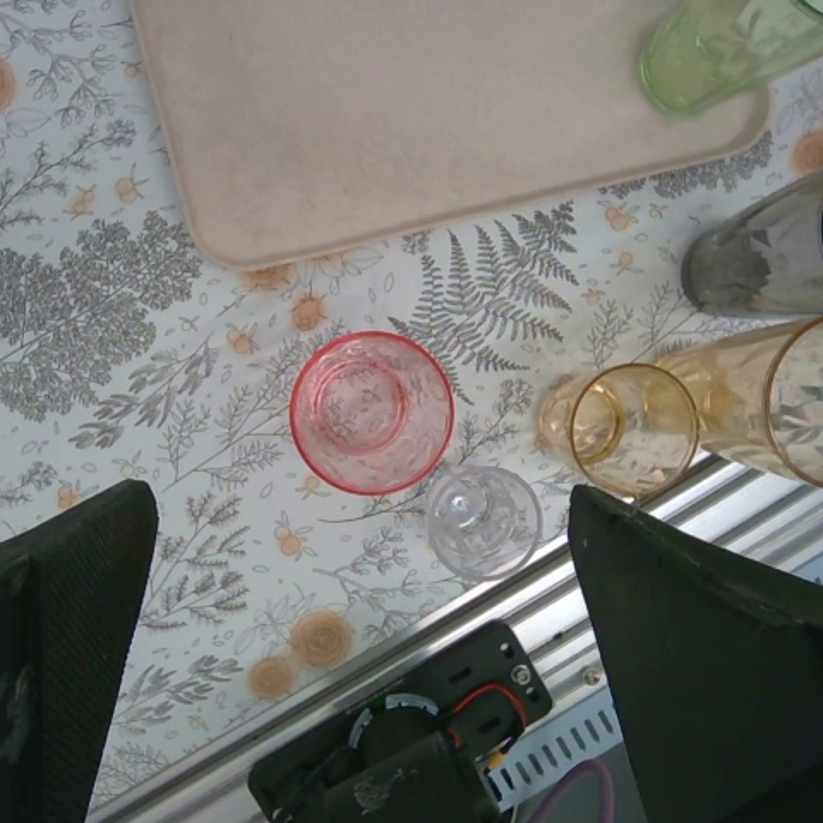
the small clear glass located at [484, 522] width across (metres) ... 0.07
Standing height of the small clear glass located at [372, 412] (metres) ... 0.08
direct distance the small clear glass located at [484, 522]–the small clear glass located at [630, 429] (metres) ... 0.11
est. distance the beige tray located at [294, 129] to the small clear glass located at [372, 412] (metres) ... 0.18
